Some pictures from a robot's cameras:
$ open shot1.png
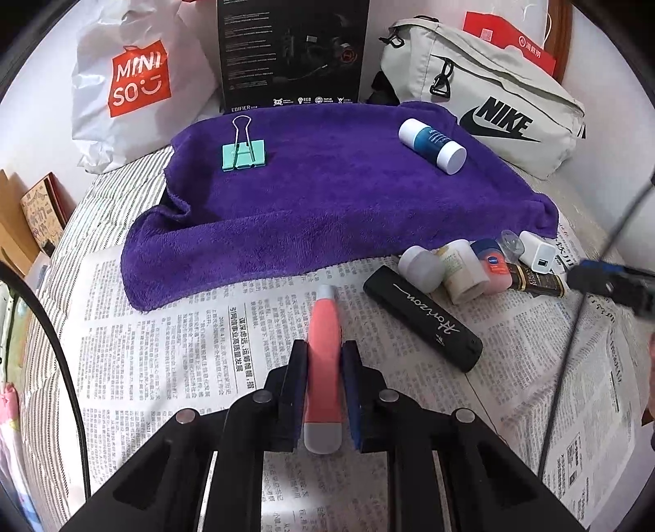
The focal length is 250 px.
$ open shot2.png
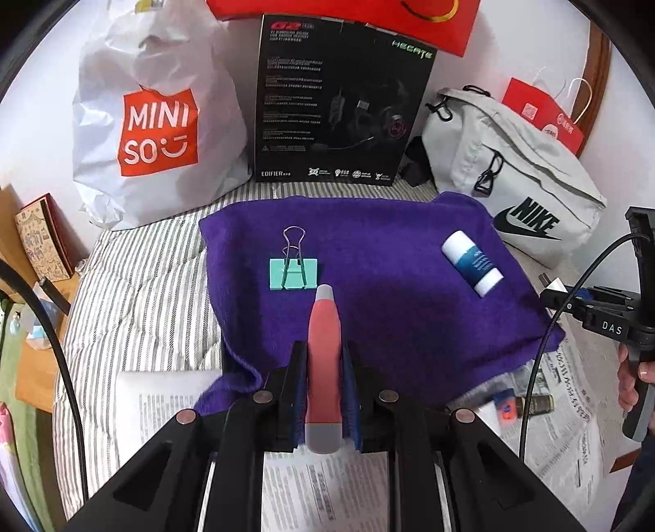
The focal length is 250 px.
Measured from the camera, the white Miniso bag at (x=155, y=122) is 0.15 meters away.
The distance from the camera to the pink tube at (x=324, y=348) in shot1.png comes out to 0.12 meters.
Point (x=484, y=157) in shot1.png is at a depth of 0.22 meters.
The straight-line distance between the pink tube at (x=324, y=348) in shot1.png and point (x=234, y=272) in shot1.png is 0.07 meters.
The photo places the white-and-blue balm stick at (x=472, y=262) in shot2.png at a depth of 0.24 meters.
